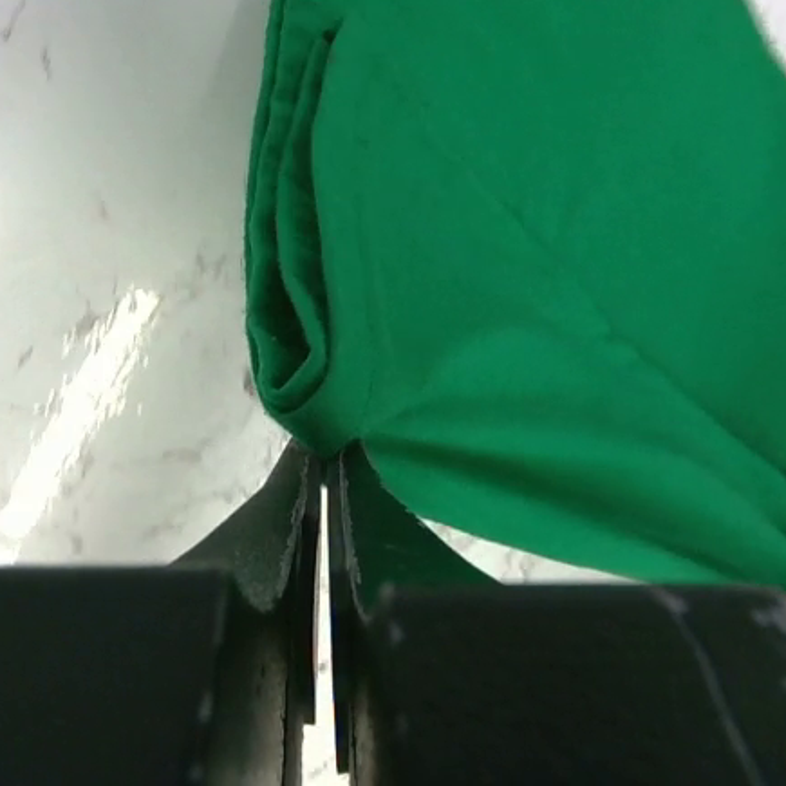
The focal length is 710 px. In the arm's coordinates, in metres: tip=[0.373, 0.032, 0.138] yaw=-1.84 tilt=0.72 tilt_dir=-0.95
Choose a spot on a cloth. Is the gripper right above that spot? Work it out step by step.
Cloth: at (564, 262)
Going straight down, the gripper lands at: (157, 307)
Error right in the image ≈ 0.201 m
Error up in the image ≈ -0.006 m, after correcting for the viewing angle (in raw pixels, the point is above the landing spot)
Image right, in the arm's axes = (cos(yaw), sin(yaw)) = (cos(-1.84), sin(-1.84)) = (-0.266, -0.964)
Image up, in the arm's axes = (-sin(yaw), cos(yaw)) = (0.964, -0.266)
Move = error right × image right + error up × image up = 0.201 × (-0.266, -0.964) + (-0.006) × (0.964, -0.266) = (-0.059, -0.192) m
Goal = tip + move = (0.373, 0.032) + (-0.059, -0.192) = (0.314, -0.160) m
Length of the move = √((-0.059)² + (-0.192)²) = 0.201 m
Lined up (within 0.02 m)? 0.201 ≥ 0.02, so no
